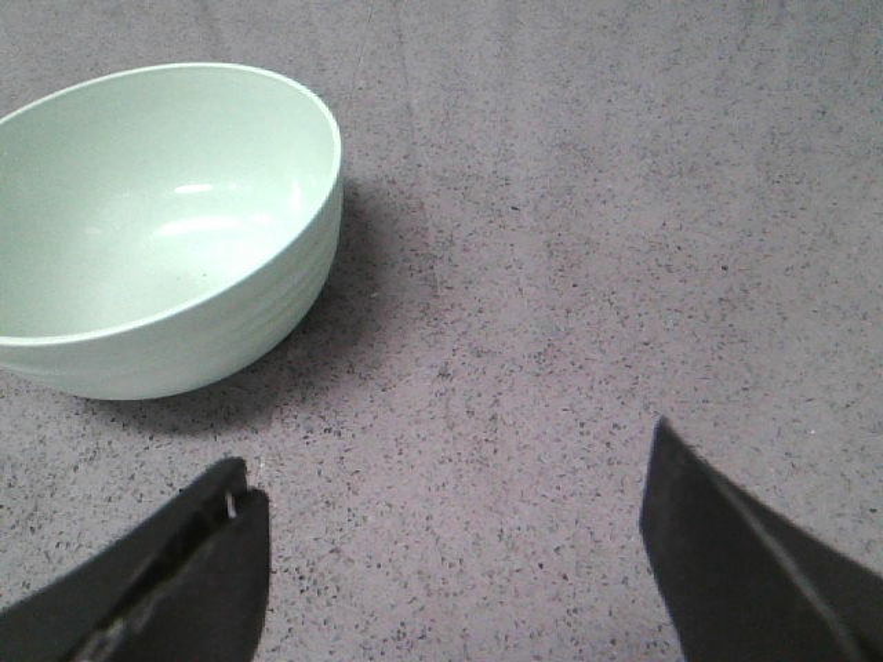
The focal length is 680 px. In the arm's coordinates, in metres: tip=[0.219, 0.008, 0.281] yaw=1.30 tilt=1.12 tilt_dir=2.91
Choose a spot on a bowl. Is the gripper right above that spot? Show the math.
Bowl: pixel (170, 192)
Spot straight below the gripper: below the image
Offset right in the image: about -0.172 m
Offset up in the image: about 0.273 m
Image right, in the arm's axes = (cos(yaw), sin(yaw)) = (cos(1.30), sin(1.30)) = (0.267, 0.964)
Image up, in the arm's axes = (-sin(yaw), cos(yaw)) = (-0.964, 0.267)
Move = offset right * image right + offset up * image up = -0.172 * (0.267, 0.964) + 0.273 * (-0.964, 0.267) = (-0.309, -0.093) m
Goal = tip + move = (0.219, 0.008) + (-0.309, -0.093) = (-0.090, -0.085) m
Length of the move = sqrt((-0.309)^2 + (-0.093)^2) = 0.323 m
Lined up (within 0.02 m)? 0.323 >= 0.02, so no
